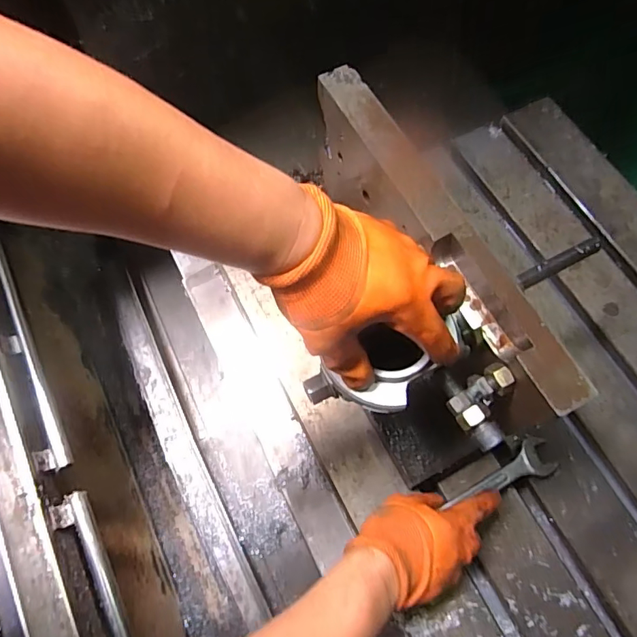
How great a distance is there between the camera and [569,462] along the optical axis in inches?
22.99

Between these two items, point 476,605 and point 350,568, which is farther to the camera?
point 476,605

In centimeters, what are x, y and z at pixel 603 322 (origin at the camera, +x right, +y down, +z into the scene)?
(38.1, 0.6, 63.7)

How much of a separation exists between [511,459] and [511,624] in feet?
0.607

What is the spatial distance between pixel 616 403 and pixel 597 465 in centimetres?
8.1

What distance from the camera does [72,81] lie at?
0.666 feet

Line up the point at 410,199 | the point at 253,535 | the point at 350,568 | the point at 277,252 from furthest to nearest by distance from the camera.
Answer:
the point at 253,535
the point at 410,199
the point at 350,568
the point at 277,252

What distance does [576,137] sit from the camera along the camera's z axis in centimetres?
75.1

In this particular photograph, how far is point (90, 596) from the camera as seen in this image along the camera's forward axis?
26.44 inches

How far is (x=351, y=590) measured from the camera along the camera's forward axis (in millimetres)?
382

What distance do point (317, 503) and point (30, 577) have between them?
38.3 centimetres

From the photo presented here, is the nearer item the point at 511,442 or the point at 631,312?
the point at 511,442

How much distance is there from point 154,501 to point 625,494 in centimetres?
87.9

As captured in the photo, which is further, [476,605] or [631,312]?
[631,312]

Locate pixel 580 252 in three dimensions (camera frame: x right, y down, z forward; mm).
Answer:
(255, -65, 464)

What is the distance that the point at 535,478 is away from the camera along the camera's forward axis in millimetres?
585

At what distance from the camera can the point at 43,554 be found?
2.087 ft

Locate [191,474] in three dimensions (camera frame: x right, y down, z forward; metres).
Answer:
(-0.239, 0.293, 0.898)

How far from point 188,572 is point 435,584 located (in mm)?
758

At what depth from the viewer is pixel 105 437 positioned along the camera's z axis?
1010 mm

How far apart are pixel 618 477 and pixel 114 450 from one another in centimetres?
89.9

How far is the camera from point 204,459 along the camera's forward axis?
2.907 feet

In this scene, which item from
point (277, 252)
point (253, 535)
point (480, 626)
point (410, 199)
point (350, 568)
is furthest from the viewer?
point (253, 535)
